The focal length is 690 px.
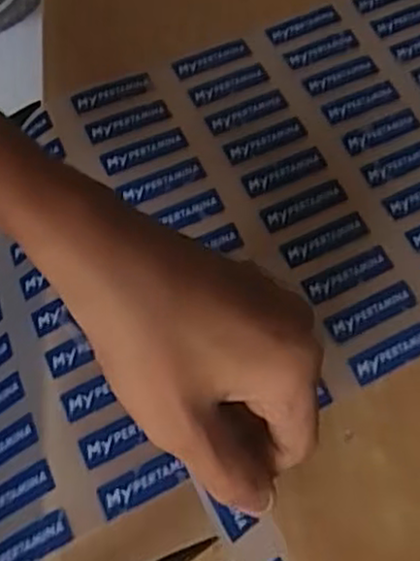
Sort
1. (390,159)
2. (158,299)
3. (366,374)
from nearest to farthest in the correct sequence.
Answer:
(158,299)
(366,374)
(390,159)

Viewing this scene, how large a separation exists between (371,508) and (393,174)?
6.61 inches

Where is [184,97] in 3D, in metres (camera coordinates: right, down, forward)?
(-0.014, -0.105, 0.386)

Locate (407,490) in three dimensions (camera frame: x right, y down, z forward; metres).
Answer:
(0.085, 0.088, 0.340)

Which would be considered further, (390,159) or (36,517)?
(390,159)

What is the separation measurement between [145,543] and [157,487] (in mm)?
21

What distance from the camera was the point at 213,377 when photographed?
244 mm

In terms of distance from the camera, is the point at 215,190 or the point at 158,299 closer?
the point at 158,299

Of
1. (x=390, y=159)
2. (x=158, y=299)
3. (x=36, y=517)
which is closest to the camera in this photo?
(x=158, y=299)

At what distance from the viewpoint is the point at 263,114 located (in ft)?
1.273

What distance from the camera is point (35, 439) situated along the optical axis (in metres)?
0.325

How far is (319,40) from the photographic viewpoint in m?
0.410

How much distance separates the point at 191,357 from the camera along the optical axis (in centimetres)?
24.2

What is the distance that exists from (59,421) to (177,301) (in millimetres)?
115

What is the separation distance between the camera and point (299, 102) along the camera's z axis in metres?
0.394

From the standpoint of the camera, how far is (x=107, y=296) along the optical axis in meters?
0.240

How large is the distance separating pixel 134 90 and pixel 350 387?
192 millimetres

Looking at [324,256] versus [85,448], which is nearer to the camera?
[85,448]

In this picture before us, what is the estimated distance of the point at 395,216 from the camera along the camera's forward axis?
1.255 feet

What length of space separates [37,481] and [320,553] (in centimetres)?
12.3

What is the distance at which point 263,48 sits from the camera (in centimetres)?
40.5

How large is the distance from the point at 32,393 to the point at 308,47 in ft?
0.833

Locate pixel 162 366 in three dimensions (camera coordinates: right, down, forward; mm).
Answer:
(-17, 28, 242)
